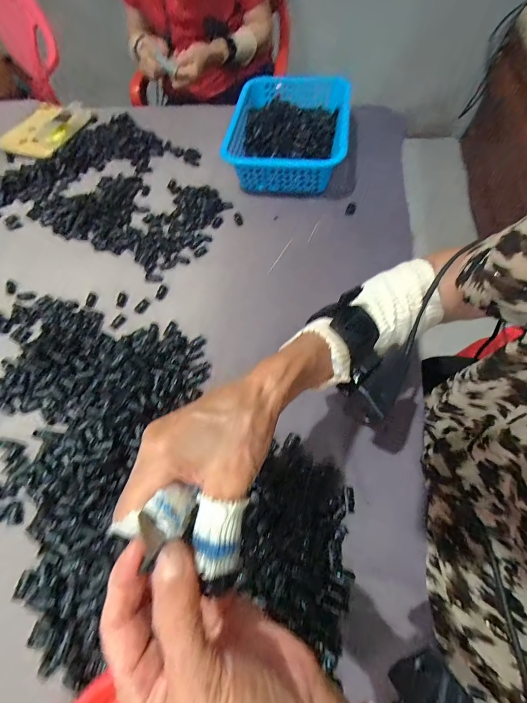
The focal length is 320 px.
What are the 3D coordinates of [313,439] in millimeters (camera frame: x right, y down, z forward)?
(62, 109, 394)

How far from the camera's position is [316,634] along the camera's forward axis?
0.296 m

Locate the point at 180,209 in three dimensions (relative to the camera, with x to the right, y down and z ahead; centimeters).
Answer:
(-16.0, -27.1, 60.4)

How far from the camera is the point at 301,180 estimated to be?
0.573m

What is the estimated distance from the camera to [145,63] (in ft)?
2.470

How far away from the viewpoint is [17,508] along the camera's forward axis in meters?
0.375

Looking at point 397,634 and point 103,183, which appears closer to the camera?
point 397,634

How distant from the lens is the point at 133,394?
0.401 m

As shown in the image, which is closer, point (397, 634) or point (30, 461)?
point (397, 634)

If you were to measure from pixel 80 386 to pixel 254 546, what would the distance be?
303 millimetres

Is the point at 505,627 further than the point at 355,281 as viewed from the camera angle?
No

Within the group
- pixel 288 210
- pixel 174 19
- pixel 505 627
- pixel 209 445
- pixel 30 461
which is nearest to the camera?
pixel 209 445

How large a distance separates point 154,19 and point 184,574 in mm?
1211

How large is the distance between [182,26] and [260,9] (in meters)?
0.215

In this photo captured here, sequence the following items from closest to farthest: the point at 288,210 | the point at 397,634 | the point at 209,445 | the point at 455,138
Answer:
the point at 209,445, the point at 397,634, the point at 288,210, the point at 455,138

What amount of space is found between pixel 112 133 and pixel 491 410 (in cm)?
89.4

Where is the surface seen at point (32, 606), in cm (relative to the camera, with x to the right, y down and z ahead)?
(-23.8, 26.1, 32.5)

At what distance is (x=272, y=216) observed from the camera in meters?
0.596

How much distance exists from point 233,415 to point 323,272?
19.64 inches

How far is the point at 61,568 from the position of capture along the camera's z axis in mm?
336

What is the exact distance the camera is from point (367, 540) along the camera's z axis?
340 millimetres

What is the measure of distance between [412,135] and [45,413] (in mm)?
1855

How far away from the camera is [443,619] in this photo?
295mm
